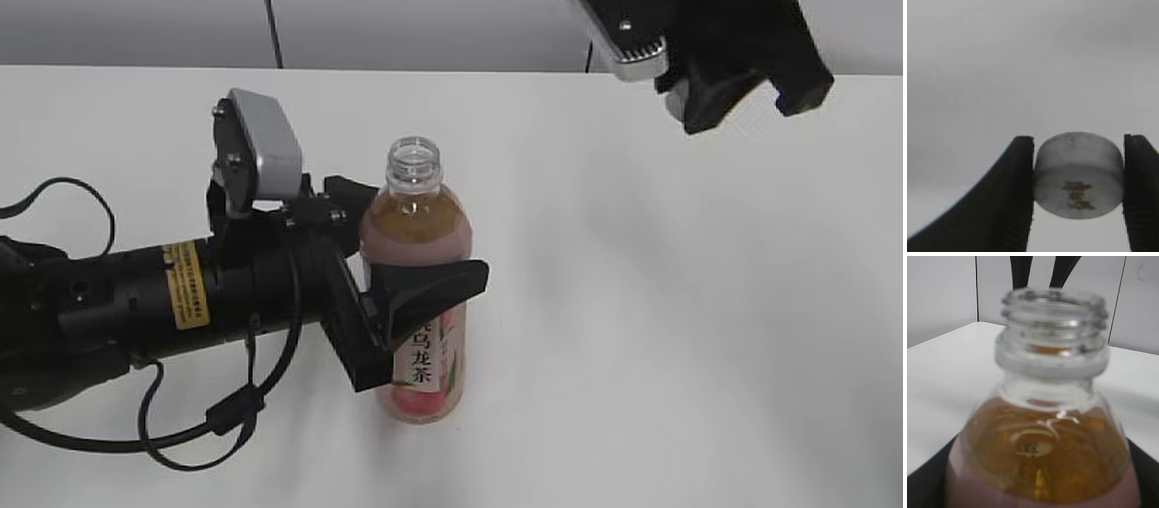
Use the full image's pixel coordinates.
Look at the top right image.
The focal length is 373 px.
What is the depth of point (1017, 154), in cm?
10.2
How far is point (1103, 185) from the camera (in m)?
0.110
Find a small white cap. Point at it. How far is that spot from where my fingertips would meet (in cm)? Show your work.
Where the fingertips would meet: pixel (1080, 165), depth ≈ 12.1 cm
Small white cap: pixel (1079, 175), depth ≈ 10.8 cm
Ahead = object depth − fingertip depth = 10.8 − 12.1 = -1.3 cm
Right of the fingertips ≈ 0.0 cm
Down from the fingertips ≈ 0.0 cm
Distance = √(ahead² + right² + down²) = √((-1.3)² + 0.0² + 0.0²) = 1.3 cm
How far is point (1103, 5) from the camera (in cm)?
28.8
